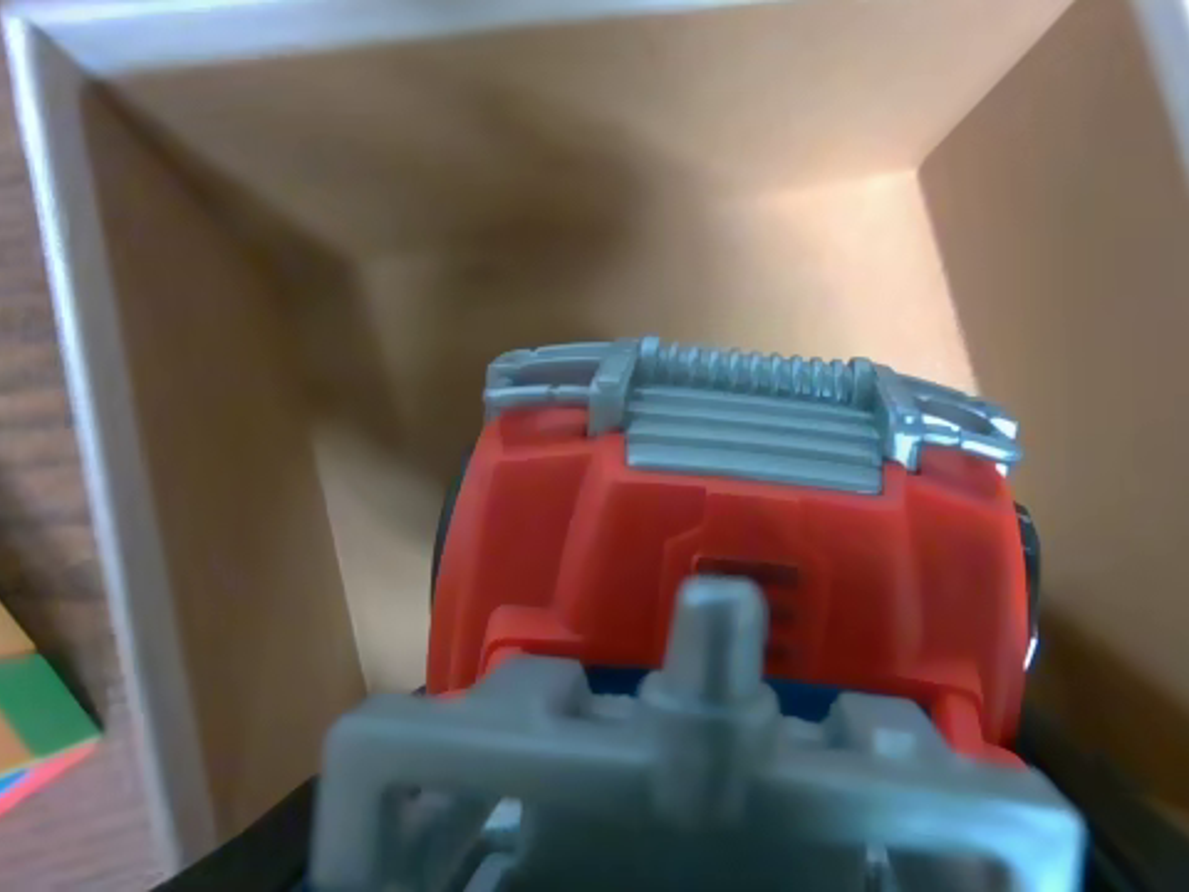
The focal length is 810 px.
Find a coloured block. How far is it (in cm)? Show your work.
Pixel: (18, 680)
Endpoints: (1, 659), (69, 747)
Span in pixels = √((69 − 1)² + (747 − 659)²) = 111 px
Real span ≈ 2.4 cm
Depth = focal length × real span / span in pixels = 810 × 2.4 / 111 = 17.5 cm
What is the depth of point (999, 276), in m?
0.20
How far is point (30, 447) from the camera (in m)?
0.19
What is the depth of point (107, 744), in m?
0.18
